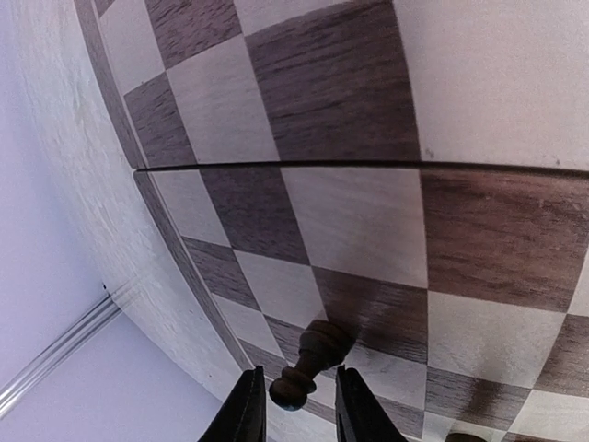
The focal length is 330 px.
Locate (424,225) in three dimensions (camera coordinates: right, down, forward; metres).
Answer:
(0.024, 0.001, 0.057)

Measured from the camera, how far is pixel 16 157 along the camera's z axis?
326 mm

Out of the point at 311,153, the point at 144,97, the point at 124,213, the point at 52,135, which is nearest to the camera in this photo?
the point at 311,153

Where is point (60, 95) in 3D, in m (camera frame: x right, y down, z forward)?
(-0.194, -0.104, 0.205)

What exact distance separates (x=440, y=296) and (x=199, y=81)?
7.3 cm

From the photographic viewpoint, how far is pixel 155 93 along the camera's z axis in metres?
0.083

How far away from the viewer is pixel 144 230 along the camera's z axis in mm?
222

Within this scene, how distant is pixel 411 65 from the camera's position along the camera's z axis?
43mm

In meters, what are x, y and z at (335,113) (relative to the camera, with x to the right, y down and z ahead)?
(0.007, -0.019, 0.055)

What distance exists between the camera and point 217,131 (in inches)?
3.00

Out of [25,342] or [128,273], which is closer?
[128,273]

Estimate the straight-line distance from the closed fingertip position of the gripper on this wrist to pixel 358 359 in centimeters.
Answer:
2.0

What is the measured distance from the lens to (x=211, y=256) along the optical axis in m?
0.114

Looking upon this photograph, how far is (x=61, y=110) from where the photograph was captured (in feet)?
0.718

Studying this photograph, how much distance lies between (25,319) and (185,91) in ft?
1.976

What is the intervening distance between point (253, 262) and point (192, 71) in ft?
0.191

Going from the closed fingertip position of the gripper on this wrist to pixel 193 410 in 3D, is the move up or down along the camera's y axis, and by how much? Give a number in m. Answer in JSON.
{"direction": "down", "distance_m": 0.270}

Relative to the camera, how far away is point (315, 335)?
91 mm

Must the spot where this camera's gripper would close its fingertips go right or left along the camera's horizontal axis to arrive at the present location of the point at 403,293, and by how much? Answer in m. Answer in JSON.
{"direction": "right", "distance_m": 0.023}

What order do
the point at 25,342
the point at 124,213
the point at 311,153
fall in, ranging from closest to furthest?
the point at 311,153 → the point at 124,213 → the point at 25,342

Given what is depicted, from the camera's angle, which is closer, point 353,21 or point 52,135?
point 353,21

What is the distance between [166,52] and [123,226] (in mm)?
219

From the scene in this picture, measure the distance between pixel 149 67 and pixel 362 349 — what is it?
103 mm

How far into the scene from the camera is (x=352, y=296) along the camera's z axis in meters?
0.080

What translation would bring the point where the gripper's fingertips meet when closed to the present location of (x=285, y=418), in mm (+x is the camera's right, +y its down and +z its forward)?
(-11, 150, 196)

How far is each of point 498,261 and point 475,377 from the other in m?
0.040

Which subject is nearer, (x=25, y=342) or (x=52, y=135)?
(x=52, y=135)
